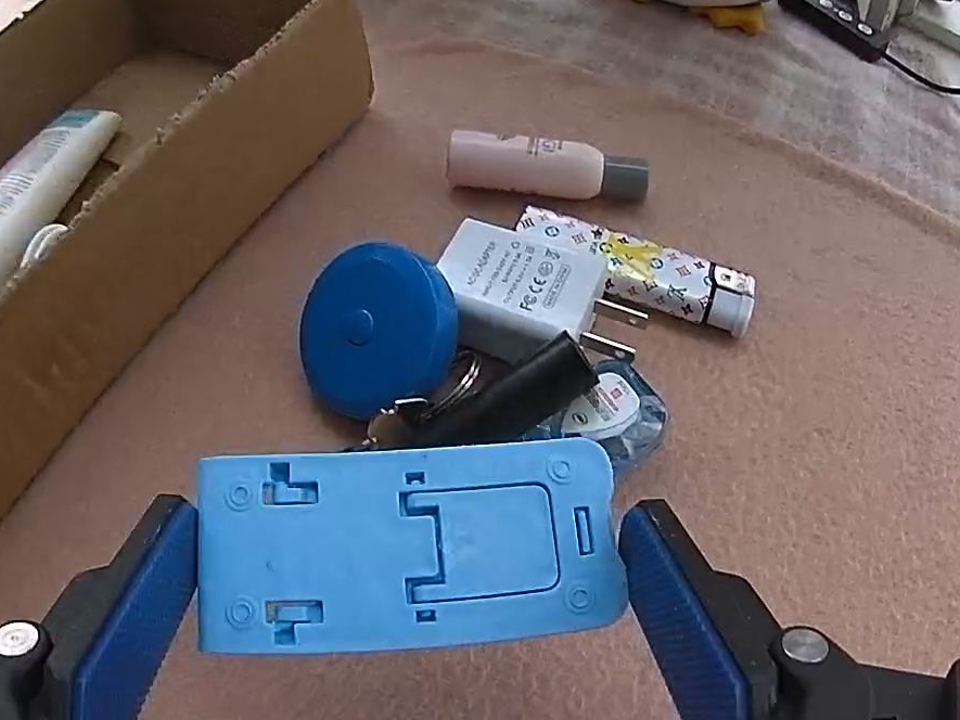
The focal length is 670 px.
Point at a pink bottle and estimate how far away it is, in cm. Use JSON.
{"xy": [480, 159], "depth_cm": 22.7}
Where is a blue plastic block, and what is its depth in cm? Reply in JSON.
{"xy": [359, 551], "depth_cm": 11.0}
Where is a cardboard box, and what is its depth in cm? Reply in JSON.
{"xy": [281, 72], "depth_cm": 20.9}
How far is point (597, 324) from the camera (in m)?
0.203
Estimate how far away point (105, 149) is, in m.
0.276
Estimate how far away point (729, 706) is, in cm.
6.4
